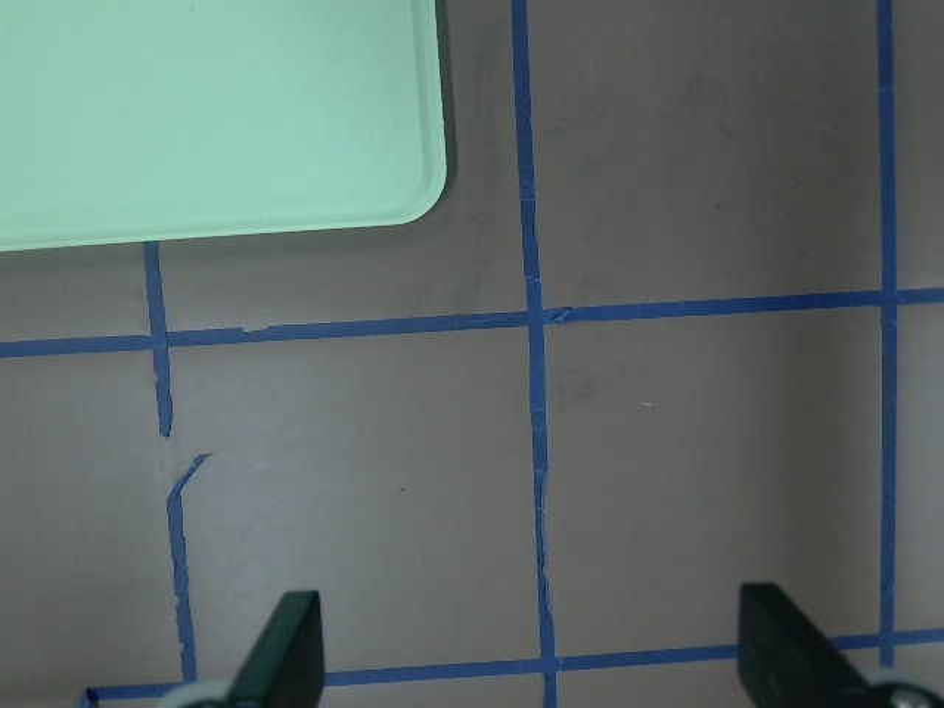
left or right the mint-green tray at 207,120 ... left
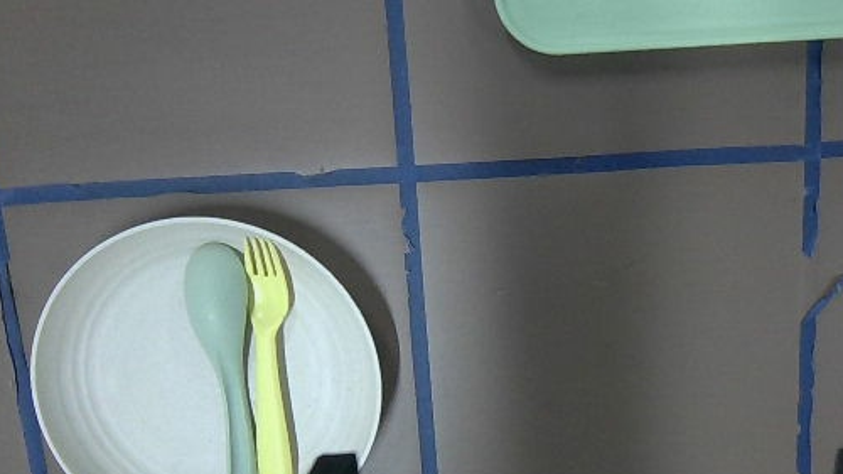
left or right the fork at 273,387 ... left
